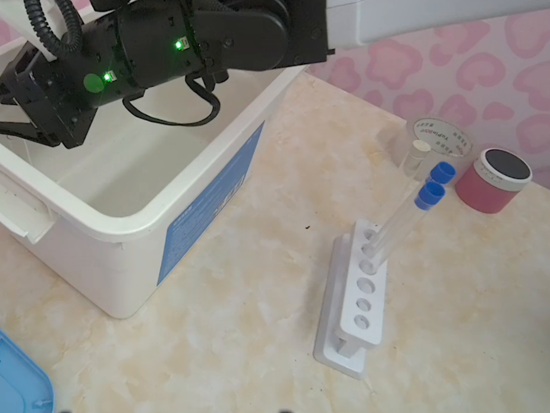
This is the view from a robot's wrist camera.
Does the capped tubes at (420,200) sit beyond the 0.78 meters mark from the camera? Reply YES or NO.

NO.

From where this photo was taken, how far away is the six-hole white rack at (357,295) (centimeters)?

Around 41.7 centimeters.

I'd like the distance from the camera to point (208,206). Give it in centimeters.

Around 40.2 centimeters.

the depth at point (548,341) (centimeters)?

Around 51.7 centimeters.

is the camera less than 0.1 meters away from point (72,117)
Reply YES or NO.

NO.

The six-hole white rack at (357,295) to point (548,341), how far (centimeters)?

Around 23.5 centimeters.

